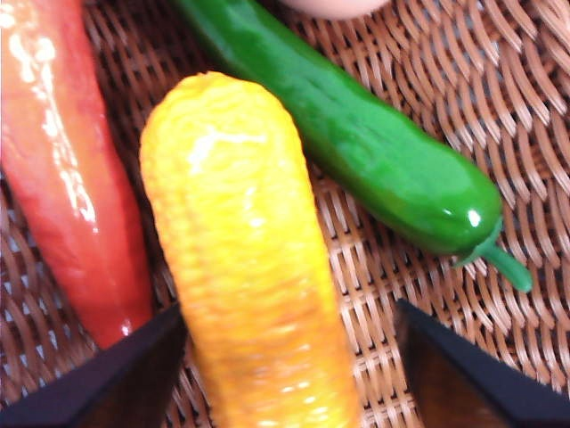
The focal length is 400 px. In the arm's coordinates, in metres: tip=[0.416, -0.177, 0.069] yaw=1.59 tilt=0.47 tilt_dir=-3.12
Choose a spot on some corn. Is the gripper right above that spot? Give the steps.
Corn: at (224, 168)
Going straight down, the gripper lands at: (295, 311)
Gap right in the image ≈ -0.018 m
Gap up in the image ≈ 0.039 m
Image right, in the arm's axes = (cos(yaw), sin(yaw)) = (cos(1.59), sin(1.59)) = (-0.019, 1.000)
Image up, in the arm's axes = (-sin(yaw), cos(yaw)) = (-1.000, -0.019)
Move = gap right × image right + gap up × image up = -0.018 × (-0.019, 1.000) + 0.039 × (-1.000, -0.019) = (-0.039, -0.019) m
Goal = tip + move = (0.416, -0.177) + (-0.039, -0.019) = (0.377, -0.196) m
Distance to move = √((-0.039)² + (-0.019)²) = 0.043 m
Lined up (within 0.02 m)? 0.043 ≥ 0.02, so no
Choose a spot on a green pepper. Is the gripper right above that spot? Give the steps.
Green pepper: at (414, 183)
Going straight down, the gripper lands at: (295, 311)
Gap right in the image ≈ 0.038 m
Gap up in the image ≈ 0.039 m
Image right, in the arm's axes = (cos(yaw), sin(yaw)) = (cos(1.59), sin(1.59)) = (-0.019, 1.000)
Image up, in the arm's axes = (-sin(yaw), cos(yaw)) = (-1.000, -0.019)
Move = gap right × image right + gap up × image up = 0.038 × (-0.019, 1.000) + 0.039 × (-1.000, -0.019) = (-0.040, 0.037) m
Goal = tip + move = (0.416, -0.177) + (-0.040, 0.037) = (0.376, -0.140) m
Distance to move = √((-0.040)² + 0.037²) = 0.054 m
Lined up (within 0.02 m)? 0.054 ≥ 0.02, so no
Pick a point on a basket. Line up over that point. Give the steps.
Basket: at (476, 69)
Going straight down, the gripper lands at: (295, 311)
Gap right in the image ≈ 0.062 m
Gap up in the image ≈ 0.080 m
Image right, in the arm's axes = (cos(yaw), sin(yaw)) = (cos(1.59), sin(1.59)) = (-0.019, 1.000)
Image up, in the arm's axes = (-sin(yaw), cos(yaw)) = (-1.000, -0.019)
Move = gap right × image right + gap up × image up = 0.062 × (-0.019, 1.000) + 0.080 × (-1.000, -0.019) = (-0.081, 0.060) m
Goal = tip + move = (0.416, -0.177) + (-0.081, 0.060) = (0.335, -0.117) m
Distance to move = √((-0.081)² + 0.060²) = 0.101 m
Lined up before the move (within 0.02 m)? 0.101 ≥ 0.02, so no
